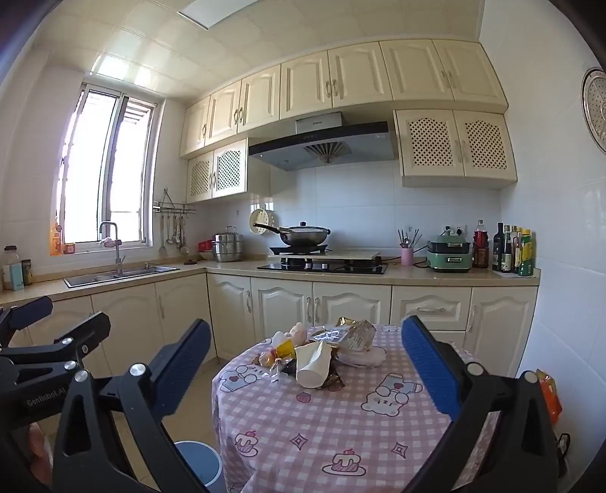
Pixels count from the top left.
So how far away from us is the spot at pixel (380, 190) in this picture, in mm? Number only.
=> 1561
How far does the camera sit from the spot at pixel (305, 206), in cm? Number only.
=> 180.3
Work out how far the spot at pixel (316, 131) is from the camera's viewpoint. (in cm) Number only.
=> 120.8
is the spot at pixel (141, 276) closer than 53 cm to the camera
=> no
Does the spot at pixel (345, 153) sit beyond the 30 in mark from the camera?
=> yes
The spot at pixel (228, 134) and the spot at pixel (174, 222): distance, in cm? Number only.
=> 90.5
